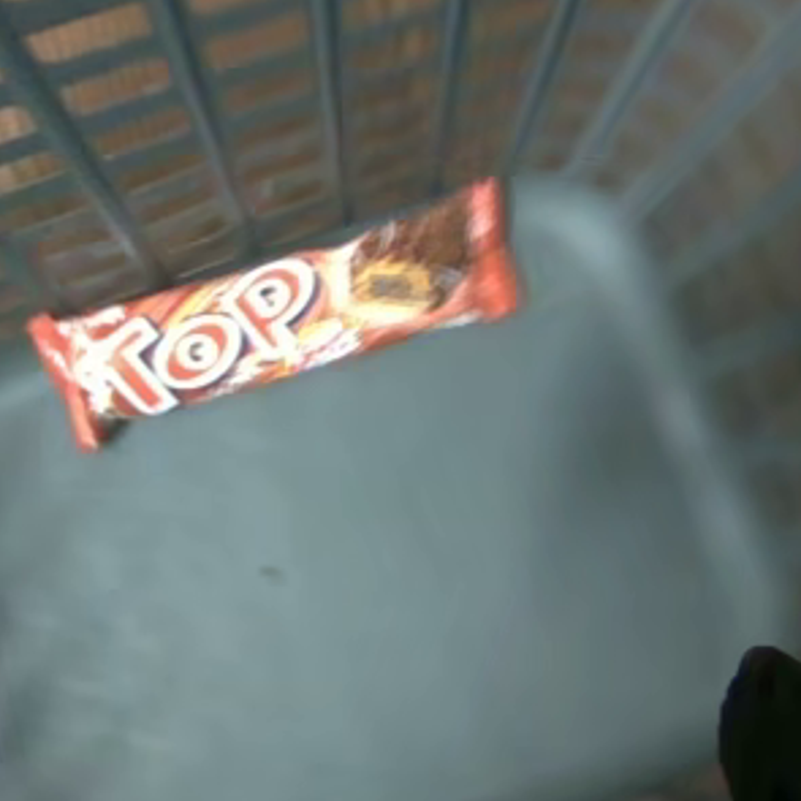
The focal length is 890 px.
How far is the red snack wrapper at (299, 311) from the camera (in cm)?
33.4
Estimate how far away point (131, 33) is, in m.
0.195
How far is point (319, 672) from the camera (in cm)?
32.2
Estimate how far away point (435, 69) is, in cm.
24.9
